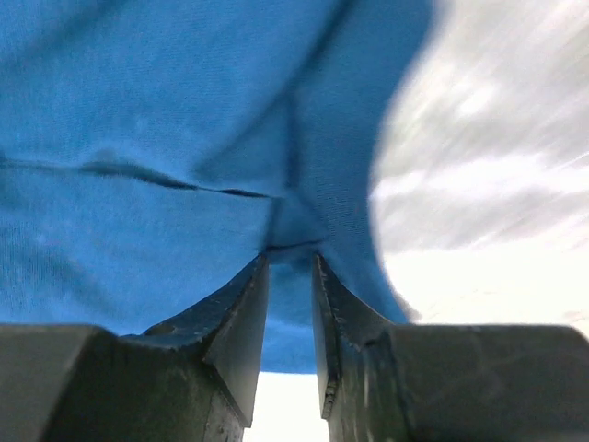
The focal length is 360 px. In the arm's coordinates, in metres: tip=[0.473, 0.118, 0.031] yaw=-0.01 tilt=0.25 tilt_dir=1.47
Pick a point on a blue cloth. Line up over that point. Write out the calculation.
Blue cloth: at (182, 137)
Going straight down, the gripper lands at: (289, 252)
Error right in the image ≈ -0.034 m
Error up in the image ≈ 0.054 m
Image right, in the arm's axes = (cos(yaw), sin(yaw)) = (cos(-0.01), sin(-0.01)) = (1.000, -0.010)
Image up, in the arm's axes = (-sin(yaw), cos(yaw)) = (0.010, 1.000)
Move = error right × image right + error up × image up = -0.034 × (1.000, -0.010) + 0.054 × (0.010, 1.000) = (-0.033, 0.054) m
Goal = tip + move = (0.473, 0.118) + (-0.033, 0.054) = (0.440, 0.172) m
Distance to move = √((-0.033)² + 0.054²) = 0.063 m
Lined up already (within 0.02 m)? 0.063 ≥ 0.02, so no
